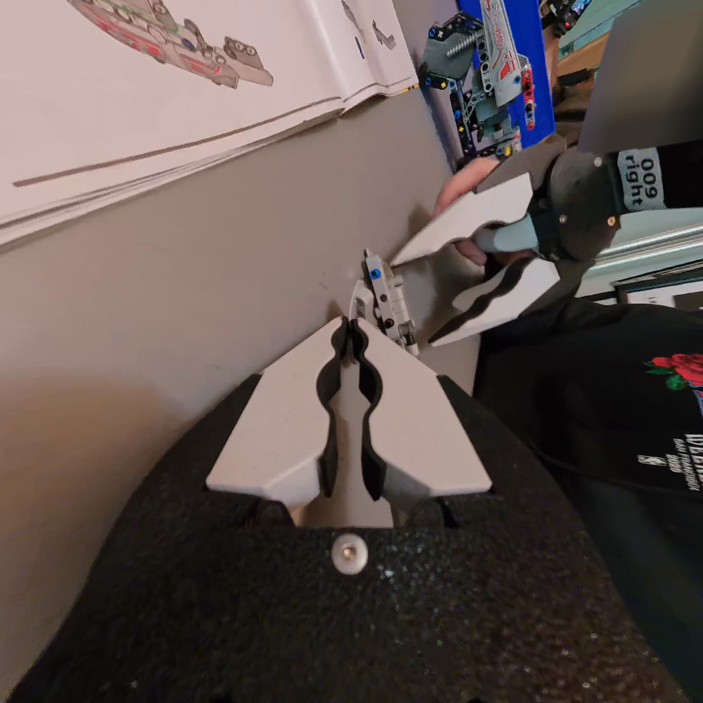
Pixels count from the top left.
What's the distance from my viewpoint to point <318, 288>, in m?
I'd estimate 0.157m.
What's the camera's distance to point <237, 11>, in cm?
It's about 12.4cm away.
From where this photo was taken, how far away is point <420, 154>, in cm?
The depth is 29.1cm.
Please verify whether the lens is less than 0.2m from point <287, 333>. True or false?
True
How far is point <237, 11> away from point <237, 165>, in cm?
The distance is about 6.3cm.
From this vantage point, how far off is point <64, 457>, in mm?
Depth: 76mm.
